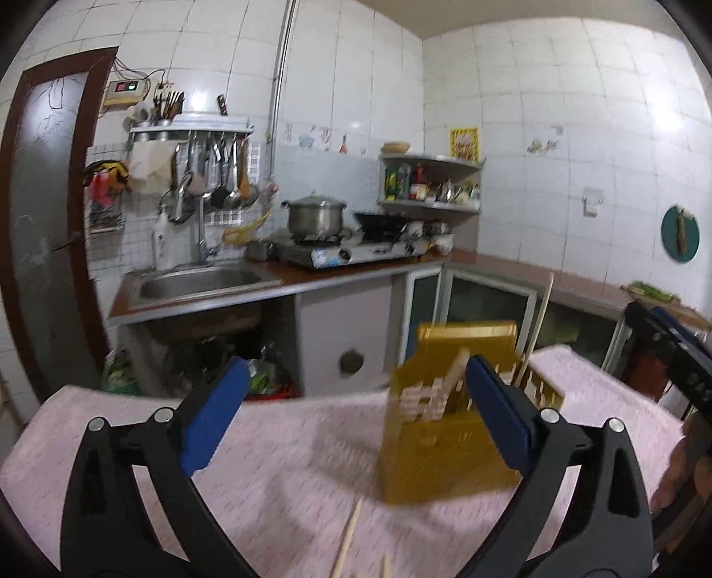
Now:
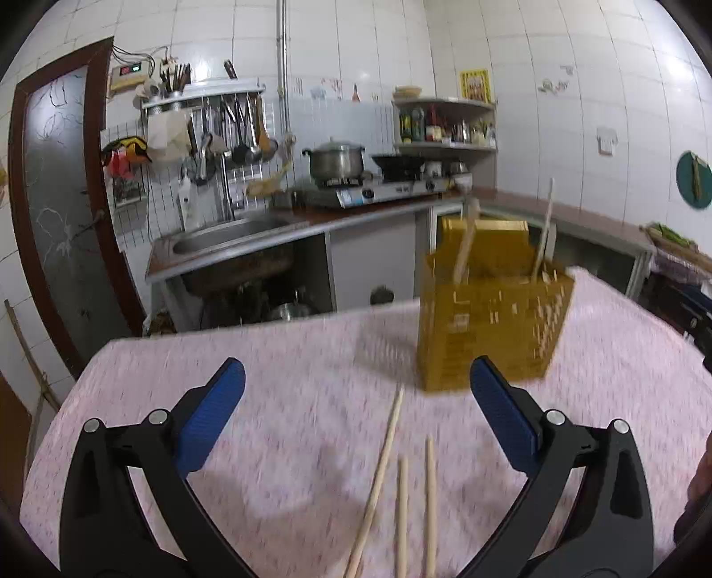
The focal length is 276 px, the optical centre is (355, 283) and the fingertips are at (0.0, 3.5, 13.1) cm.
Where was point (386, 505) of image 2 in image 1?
out of view
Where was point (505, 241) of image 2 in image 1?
[490, 347]
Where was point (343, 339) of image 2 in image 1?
[299, 437]
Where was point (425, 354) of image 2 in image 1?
[388, 461]
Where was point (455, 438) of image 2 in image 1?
[414, 556]
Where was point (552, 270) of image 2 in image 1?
[538, 381]
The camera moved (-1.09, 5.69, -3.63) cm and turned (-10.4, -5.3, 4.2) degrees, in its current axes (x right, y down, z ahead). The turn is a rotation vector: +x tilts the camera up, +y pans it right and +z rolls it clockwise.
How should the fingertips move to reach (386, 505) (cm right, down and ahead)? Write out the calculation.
Same point in image 1: out of view, so can't triangulate
Depth by eye ≈ 15.9 cm
Right of the camera ≈ 2.4 cm
Down from the camera ≈ 17.0 cm
Offset = (right, down, depth) − fingertips = (2.4, 17.0, 15.9) − (0.0, 3.5, 13.1) = (2.4, 13.5, 2.8) cm
Between the fingers? no
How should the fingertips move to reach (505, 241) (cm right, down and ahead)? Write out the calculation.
Same point in image 1: (490, 347)
Lens distortion: too large to triangulate
Depth by eye ≈ 26.5 cm
Right of the camera ≈ 16.3 cm
Down from the camera ≈ -4.6 cm
Offset = (right, down, depth) − fingertips = (16.3, -4.6, 26.5) − (0.0, 3.5, 13.1) = (16.3, -8.1, 13.4) cm
Between the fingers? no
